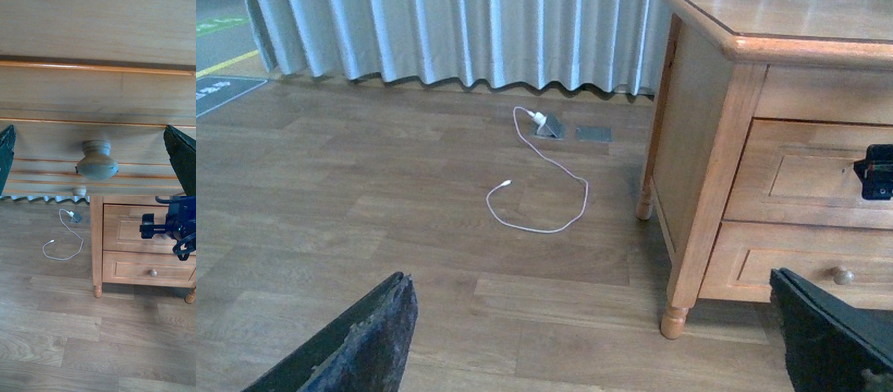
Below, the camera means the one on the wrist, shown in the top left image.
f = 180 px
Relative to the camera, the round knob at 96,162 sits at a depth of one hundred five millimetres.
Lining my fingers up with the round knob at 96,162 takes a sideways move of seven millimetres right.
